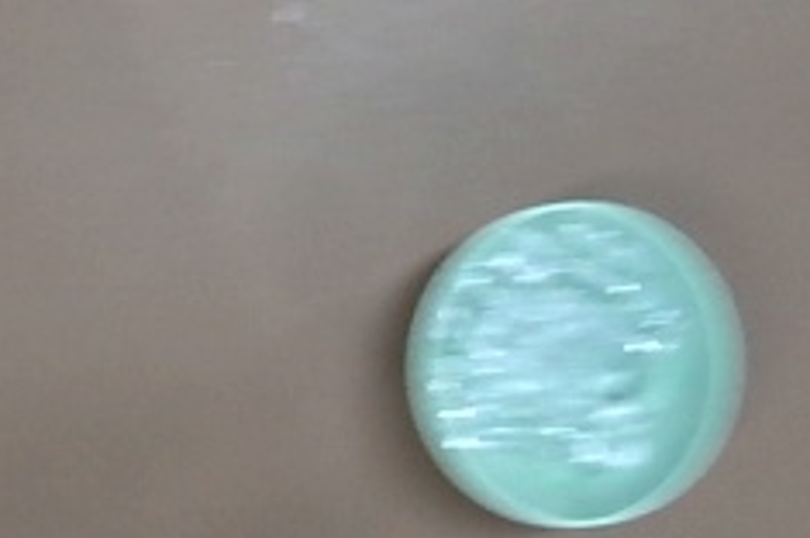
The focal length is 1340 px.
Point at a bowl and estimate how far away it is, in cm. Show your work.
Location: (570, 360)
Opposite edges: (575, 201), (575, 529)
Apparent span = 529 − 201 = 328 px
True span ≈ 13.8 cm
Depth = focal length × true span ÷ apparent span = 1340 × 13.8 ÷ 328 = 56.4 cm
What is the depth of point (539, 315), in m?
0.582
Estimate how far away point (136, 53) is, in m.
0.600
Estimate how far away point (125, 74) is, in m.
0.598
